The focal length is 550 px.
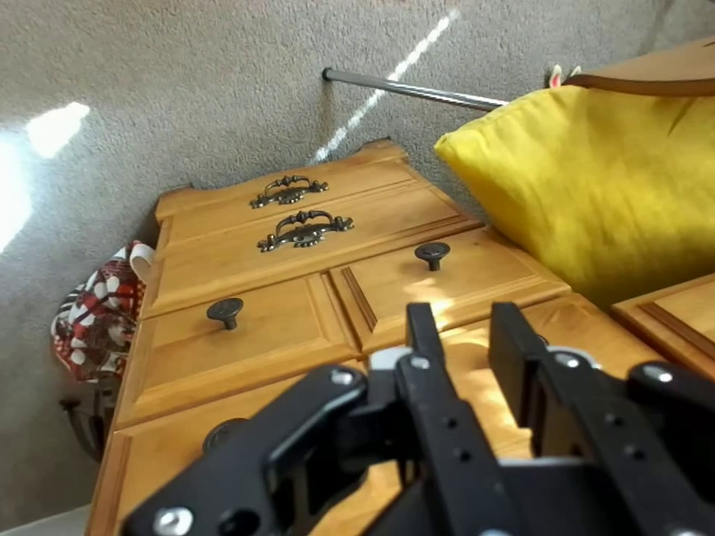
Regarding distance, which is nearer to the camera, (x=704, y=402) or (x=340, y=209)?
(x=704, y=402)

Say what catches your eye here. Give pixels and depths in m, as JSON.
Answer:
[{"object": "drawer fronts", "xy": [260, 350], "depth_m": 0.416}]

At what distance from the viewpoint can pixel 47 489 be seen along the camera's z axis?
1.022 metres

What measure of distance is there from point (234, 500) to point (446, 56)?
2.883 ft

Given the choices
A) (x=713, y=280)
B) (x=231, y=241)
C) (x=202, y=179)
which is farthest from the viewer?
(x=202, y=179)

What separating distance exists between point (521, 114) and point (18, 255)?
0.757 m

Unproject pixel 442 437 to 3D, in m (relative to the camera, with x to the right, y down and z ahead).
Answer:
(0.015, 0.029, 0.093)

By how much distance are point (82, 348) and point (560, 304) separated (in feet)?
2.470

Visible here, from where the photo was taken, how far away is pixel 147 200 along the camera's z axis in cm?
85.0

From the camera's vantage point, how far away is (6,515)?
102.4 cm

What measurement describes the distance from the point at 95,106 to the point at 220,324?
49.3 centimetres

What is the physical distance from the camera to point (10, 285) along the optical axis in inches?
33.57

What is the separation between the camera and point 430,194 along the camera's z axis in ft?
2.099

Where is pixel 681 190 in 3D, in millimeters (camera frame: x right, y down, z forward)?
(278, -66, 465)

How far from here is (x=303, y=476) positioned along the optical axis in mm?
103

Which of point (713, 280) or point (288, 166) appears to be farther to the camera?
point (288, 166)

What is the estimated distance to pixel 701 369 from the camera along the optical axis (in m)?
0.317

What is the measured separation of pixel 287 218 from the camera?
1.974 feet
